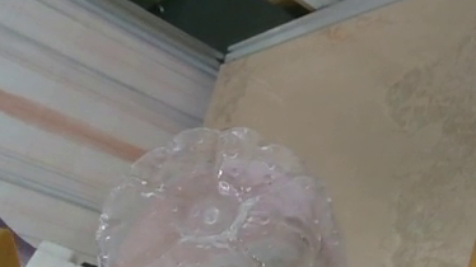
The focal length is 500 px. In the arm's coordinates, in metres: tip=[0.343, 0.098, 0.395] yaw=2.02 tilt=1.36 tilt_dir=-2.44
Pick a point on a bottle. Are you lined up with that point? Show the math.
Bottle: at (223, 260)
Spot straight below the gripper: (276, 265)
Gap right in the image ~ -0.008 m
Gap up in the image ~ 0.002 m
Image right, in the arm's axes = (cos(yaw), sin(yaw)) = (cos(2.02), sin(2.02)) = (-0.434, 0.901)
Image up, in the arm's axes = (-sin(yaw), cos(yaw)) = (-0.901, -0.434)
Move = gap right * image right + gap up * image up = -0.008 * (-0.434, 0.901) + 0.002 * (-0.901, -0.434) = (0.002, -0.008) m
Goal = tip + move = (0.343, 0.098) + (0.002, -0.008) = (0.345, 0.090) m
Length of the move = sqrt(0.002**2 + (-0.008)**2) = 0.008 m
Lined up (within 0.02 m)? 0.008 < 0.02, so yes
